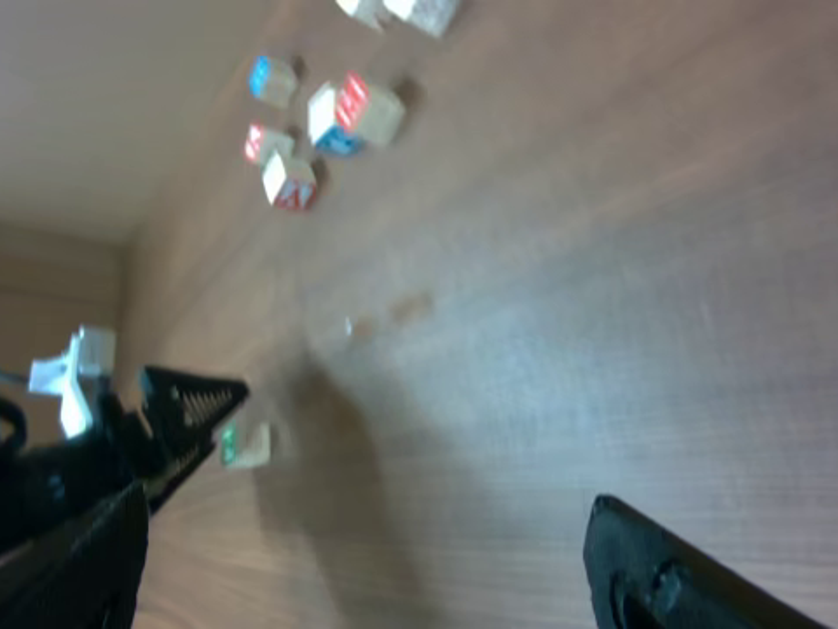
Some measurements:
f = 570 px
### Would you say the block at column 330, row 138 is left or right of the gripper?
From what I can see, left.

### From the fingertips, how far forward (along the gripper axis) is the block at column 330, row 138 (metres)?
About 0.337 m.

